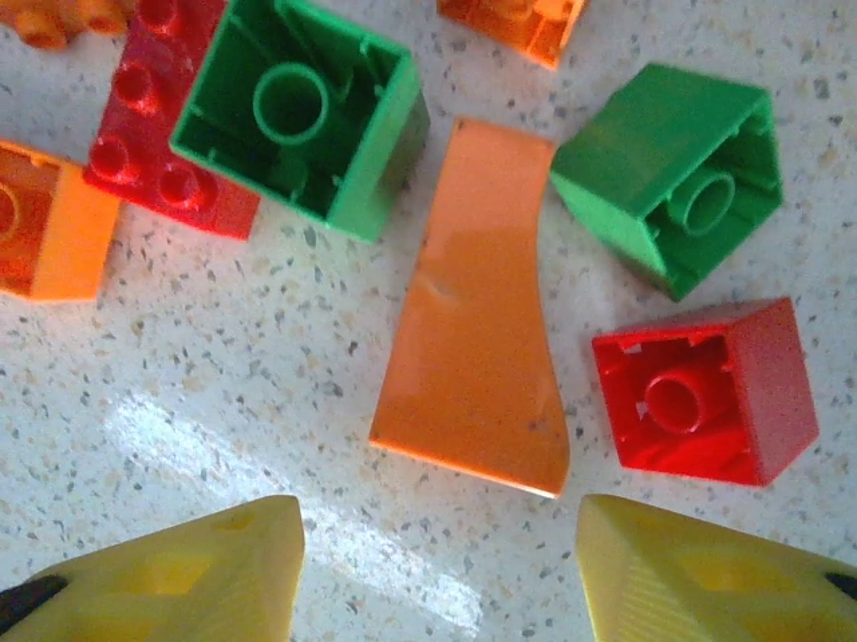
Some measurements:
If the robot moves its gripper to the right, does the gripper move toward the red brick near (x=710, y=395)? Yep
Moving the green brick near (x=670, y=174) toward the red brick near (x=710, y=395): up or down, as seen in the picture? down
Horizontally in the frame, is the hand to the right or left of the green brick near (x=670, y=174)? left
